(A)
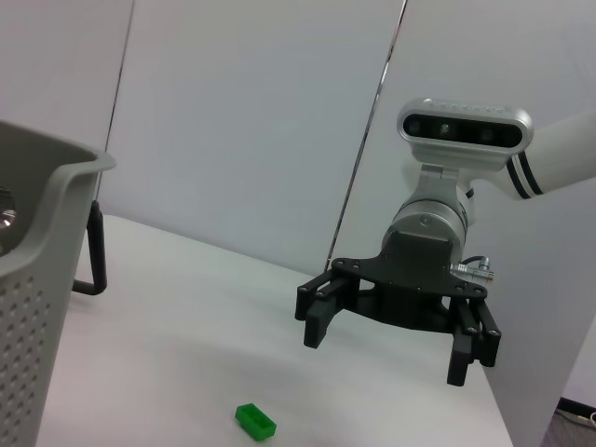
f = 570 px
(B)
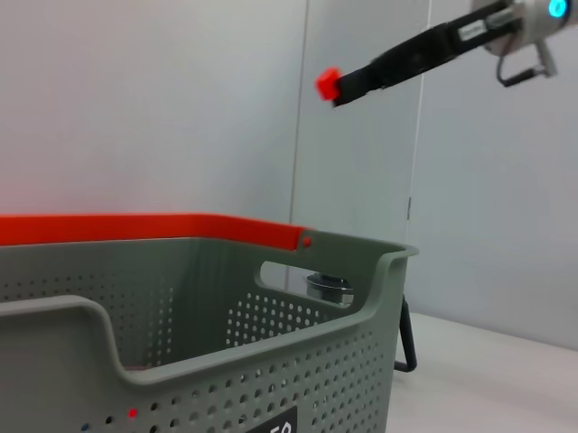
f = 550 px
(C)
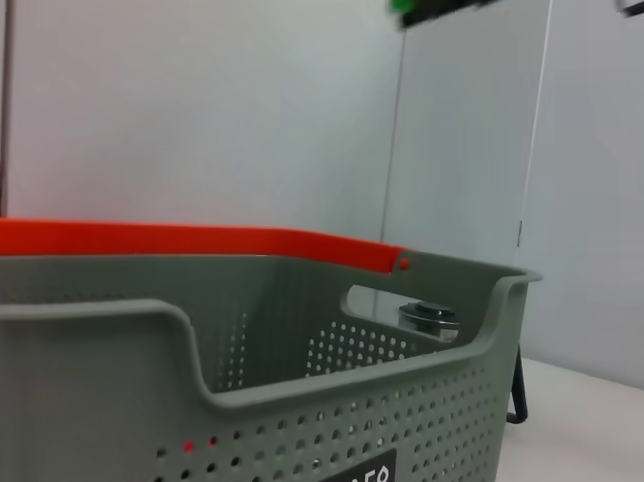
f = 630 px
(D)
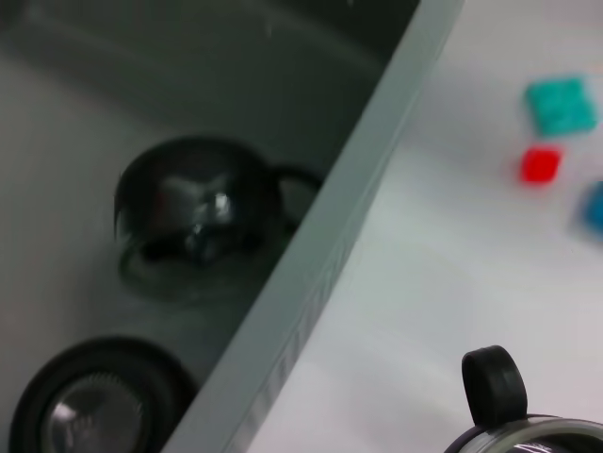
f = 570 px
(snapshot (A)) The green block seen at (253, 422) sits 0.427 m from the camera.
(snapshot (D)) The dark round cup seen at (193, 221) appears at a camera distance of 0.232 m.
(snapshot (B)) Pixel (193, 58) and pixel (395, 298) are 0.318 m apart.
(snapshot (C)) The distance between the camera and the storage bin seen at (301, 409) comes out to 0.249 m.
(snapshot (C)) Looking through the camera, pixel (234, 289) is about 0.526 m away.
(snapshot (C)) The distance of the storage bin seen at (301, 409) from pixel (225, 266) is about 0.283 m.
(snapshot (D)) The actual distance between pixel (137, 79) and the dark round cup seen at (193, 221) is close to 0.148 m.
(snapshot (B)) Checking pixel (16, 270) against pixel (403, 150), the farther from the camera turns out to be pixel (403, 150).
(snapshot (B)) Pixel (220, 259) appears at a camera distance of 0.549 m.
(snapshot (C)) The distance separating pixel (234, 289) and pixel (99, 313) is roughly 0.346 m.
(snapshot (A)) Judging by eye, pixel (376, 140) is 0.819 m from the camera.
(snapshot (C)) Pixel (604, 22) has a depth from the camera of 0.889 m.
